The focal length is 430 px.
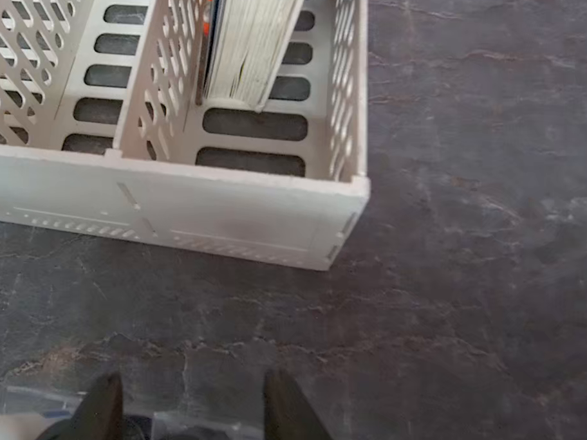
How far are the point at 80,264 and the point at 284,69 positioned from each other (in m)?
0.152

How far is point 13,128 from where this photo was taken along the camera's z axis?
0.659 feet

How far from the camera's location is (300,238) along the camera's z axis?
18.0 centimetres

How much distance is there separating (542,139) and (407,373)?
5.17 inches

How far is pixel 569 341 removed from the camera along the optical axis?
22.3 centimetres

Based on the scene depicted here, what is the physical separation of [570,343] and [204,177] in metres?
0.173

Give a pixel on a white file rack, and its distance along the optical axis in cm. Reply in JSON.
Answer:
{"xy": [43, 190], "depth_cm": 15.8}

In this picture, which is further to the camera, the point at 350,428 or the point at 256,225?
the point at 350,428

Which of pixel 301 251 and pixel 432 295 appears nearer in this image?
pixel 301 251

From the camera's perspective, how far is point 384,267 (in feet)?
0.737

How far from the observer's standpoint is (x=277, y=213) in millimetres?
156

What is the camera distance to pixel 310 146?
235 mm

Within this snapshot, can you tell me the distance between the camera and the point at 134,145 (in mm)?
151

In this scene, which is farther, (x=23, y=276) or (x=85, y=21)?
(x=85, y=21)

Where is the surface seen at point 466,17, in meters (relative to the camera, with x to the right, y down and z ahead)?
(0.098, -0.113, 0.274)

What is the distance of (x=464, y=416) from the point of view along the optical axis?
209 millimetres

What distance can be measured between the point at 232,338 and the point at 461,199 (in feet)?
0.420

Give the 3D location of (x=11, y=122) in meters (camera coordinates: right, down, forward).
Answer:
(-0.147, -0.046, 0.196)
